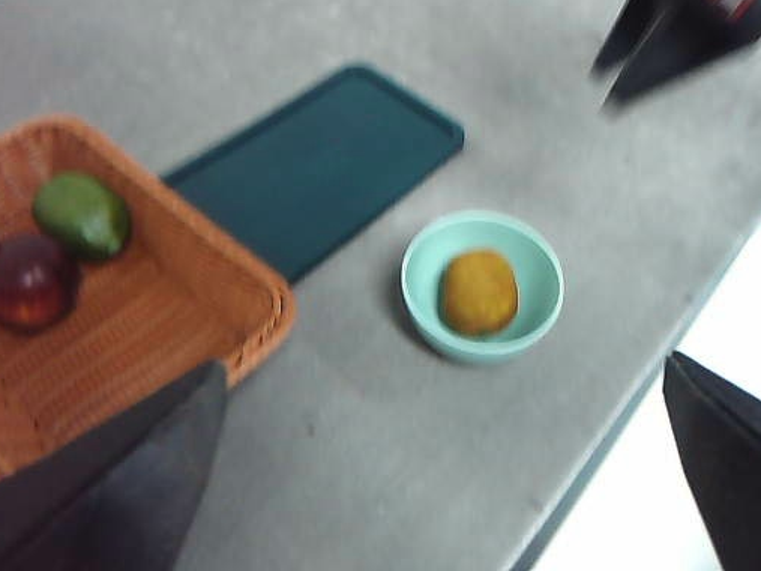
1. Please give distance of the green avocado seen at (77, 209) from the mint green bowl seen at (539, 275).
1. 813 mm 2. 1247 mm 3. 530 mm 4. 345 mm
4.
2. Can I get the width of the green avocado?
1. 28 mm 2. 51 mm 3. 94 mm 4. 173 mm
2.
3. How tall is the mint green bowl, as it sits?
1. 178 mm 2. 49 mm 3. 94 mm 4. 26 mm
2.
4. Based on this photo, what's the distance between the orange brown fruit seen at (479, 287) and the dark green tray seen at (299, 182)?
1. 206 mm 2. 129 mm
1.
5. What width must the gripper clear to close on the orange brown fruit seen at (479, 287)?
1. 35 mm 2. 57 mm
2.
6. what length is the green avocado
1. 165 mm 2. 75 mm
2.
